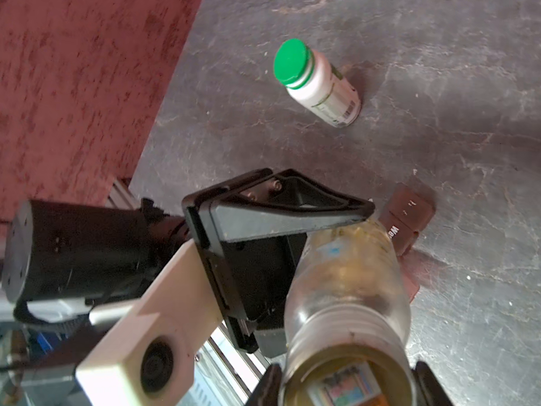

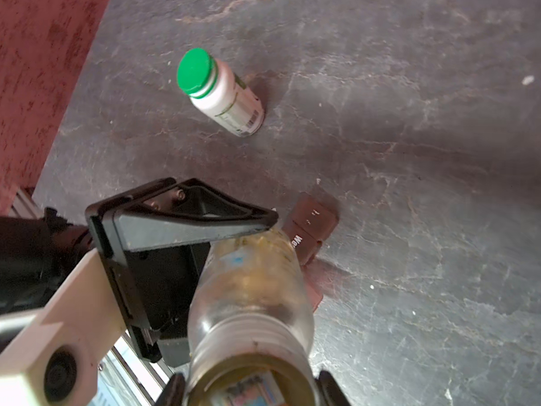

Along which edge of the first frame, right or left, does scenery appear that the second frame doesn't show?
Left
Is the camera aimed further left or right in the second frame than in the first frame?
Right
